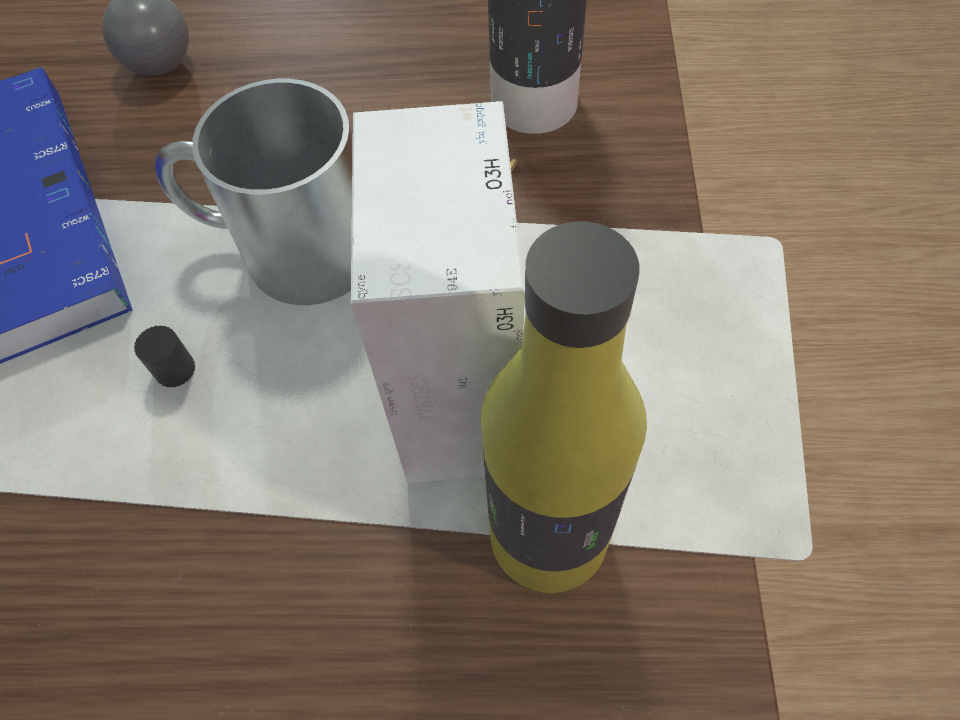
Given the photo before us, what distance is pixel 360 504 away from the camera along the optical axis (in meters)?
0.428

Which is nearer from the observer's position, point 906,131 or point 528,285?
point 528,285

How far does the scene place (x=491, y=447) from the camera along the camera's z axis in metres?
0.289

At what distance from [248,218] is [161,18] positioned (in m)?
0.228

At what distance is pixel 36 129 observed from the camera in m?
0.536

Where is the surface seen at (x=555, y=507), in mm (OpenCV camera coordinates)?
(27, 53, 293)

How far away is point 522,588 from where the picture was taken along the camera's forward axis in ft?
1.330

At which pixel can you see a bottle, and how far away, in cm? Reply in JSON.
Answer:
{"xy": [564, 412], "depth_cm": 25.5}

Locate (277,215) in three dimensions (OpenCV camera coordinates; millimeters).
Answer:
(-103, -74, 418)

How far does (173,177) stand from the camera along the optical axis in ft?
1.518

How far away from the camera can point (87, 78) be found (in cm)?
59.7

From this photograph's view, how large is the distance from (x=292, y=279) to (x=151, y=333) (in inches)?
3.22

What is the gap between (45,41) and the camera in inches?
24.34

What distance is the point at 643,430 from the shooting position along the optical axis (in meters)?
0.289

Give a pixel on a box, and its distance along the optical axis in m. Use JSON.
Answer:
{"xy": [435, 275], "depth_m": 0.285}

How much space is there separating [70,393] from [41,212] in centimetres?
12.0

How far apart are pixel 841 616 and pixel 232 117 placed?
37.13 inches

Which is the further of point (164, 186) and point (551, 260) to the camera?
point (164, 186)

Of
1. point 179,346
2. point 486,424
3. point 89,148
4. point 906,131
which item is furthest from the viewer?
point 906,131
